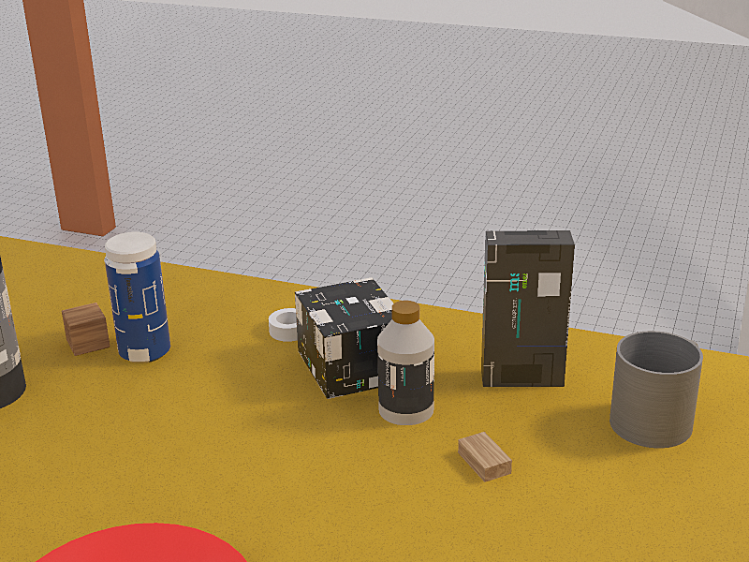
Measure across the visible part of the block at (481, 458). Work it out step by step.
Physical size ≈ 3.5 cm
Edge pixels: (472, 467), (496, 445)
Size in the image = √((496 - 472)² + (467 - 445)²) = 33 px
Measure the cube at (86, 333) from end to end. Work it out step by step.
Physical size ≈ 5.7 cm
Edge pixels: (80, 306), (91, 351)
Size in the image = √((91 - 80)² + (351 - 306)²) = 46 px
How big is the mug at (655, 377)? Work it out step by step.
Physical size ≈ 12.6 cm
Edge pixels: (646, 446), (662, 332)
Size in the image = √((662 - 646)² + (446 - 332)²) = 115 px
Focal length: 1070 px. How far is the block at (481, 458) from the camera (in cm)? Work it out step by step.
Distance = focal length × physical size / size in the image = 1070 × 3.5 / 33 = 113.5 cm
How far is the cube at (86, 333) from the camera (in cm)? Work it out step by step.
Distance = focal length × physical size / size in the image = 1070 × 5.7 / 46 = 132.6 cm
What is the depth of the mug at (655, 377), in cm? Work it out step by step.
Distance = focal length × physical size / size in the image = 1070 × 12.6 / 115 = 117.2 cm
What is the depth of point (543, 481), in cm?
108.4
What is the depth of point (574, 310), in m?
2.92
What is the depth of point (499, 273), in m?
1.17
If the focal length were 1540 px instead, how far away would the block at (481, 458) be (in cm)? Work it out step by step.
Distance = focal length × physical size / size in the image = 1540 × 3.5 / 33 = 163.3 cm
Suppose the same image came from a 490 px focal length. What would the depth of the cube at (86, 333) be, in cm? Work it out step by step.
Distance = focal length × physical size / size in the image = 490 × 5.7 / 46 = 60.7 cm
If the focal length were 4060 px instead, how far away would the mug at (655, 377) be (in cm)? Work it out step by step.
Distance = focal length × physical size / size in the image = 4060 × 12.6 / 115 = 444.8 cm
